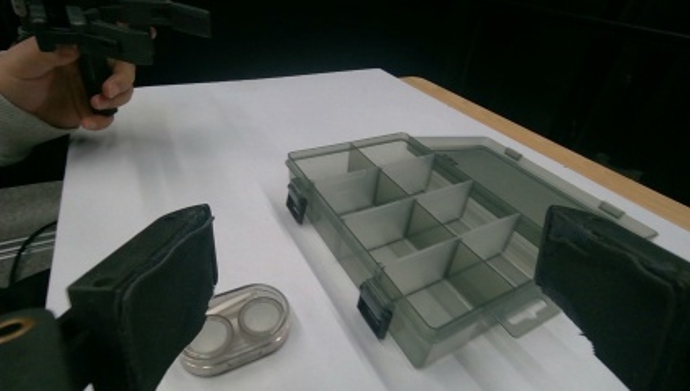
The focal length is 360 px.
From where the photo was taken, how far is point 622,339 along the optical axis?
2.51 inches

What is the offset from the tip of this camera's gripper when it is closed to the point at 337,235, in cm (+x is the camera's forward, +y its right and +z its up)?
(13.8, -1.4, -2.2)

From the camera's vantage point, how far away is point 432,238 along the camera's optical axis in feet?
0.855

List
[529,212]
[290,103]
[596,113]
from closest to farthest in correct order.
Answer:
[529,212]
[290,103]
[596,113]

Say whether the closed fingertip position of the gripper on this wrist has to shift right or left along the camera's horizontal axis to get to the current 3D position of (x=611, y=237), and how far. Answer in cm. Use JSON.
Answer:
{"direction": "right", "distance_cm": 4.3}

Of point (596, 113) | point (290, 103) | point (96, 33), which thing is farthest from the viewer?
point (596, 113)

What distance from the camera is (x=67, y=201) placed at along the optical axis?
296 millimetres

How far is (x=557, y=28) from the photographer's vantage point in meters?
1.217

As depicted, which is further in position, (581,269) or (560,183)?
(560,183)

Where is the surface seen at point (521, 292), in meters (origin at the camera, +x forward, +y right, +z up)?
(0.203, 0.102, -0.056)

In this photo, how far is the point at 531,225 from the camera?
0.258 metres

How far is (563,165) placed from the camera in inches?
17.53

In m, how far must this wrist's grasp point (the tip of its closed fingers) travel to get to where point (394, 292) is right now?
0.098

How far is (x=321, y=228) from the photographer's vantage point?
27.6cm

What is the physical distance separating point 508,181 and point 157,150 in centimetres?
37.0

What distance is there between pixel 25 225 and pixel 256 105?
4.011 ft

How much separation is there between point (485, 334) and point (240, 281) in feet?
0.545

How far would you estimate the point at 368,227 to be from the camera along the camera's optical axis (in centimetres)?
25.8

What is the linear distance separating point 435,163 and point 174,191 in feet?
0.786

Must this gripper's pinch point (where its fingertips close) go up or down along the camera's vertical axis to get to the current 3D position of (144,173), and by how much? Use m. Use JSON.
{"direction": "up", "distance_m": 0.027}

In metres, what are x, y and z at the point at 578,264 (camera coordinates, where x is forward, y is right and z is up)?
(0.073, 0.049, -0.014)

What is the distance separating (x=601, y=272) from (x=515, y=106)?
154.8 centimetres

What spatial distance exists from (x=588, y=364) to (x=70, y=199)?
15.87 inches

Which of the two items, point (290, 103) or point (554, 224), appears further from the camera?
point (290, 103)

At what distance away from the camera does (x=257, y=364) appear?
0.198 m

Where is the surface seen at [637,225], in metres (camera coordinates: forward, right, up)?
(0.318, 0.266, -0.028)

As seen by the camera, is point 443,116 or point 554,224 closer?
point 554,224
